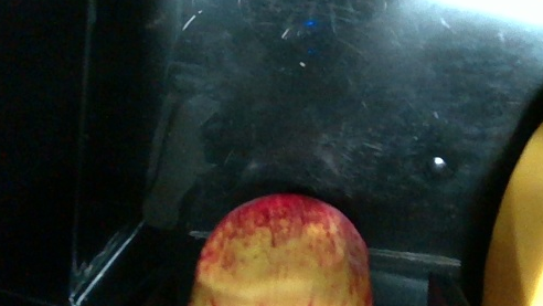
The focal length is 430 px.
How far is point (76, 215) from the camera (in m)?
0.187
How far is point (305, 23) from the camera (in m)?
0.164
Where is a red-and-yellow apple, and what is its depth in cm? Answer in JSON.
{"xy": [278, 295], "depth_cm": 12.5}
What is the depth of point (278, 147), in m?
0.178
